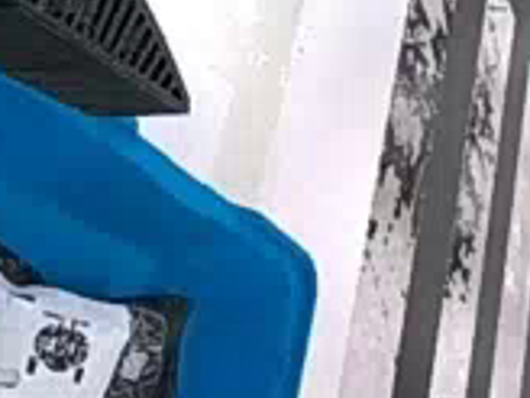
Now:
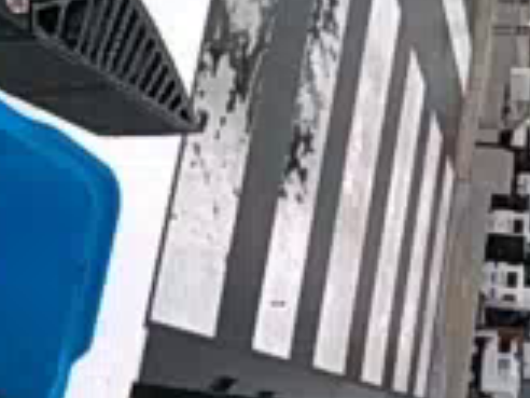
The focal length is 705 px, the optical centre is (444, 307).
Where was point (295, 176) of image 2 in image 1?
[458, 276]
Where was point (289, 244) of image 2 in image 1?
[454, 343]
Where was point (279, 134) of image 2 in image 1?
[442, 236]
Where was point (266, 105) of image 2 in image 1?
[429, 209]
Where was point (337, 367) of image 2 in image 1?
out of view
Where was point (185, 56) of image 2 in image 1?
[371, 151]
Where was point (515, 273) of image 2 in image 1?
out of view
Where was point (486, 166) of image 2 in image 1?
out of view
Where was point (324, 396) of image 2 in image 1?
out of view
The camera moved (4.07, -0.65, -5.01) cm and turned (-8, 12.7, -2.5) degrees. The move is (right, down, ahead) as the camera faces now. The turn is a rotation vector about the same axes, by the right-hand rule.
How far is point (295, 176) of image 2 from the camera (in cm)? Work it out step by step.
In image 1: (458, 276)
Lens distortion: small
With the camera's turn undone = (458, 276) rotated by (8, -12.7, 2.5) degrees = (302, 171)
Shift in x = 302 - 295 = 7 px, too small to triangulate
Estimated depth ≈ 290.6 cm
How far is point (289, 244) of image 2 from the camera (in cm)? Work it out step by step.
In image 1: (454, 343)
Lens distortion: small
With the camera's turn undone = (454, 343) rotated by (8, -12.7, 2.5) degrees = (296, 241)
Shift in x = 296 - 289 = 7 px, too small to triangulate
Estimated depth ≈ 291.2 cm
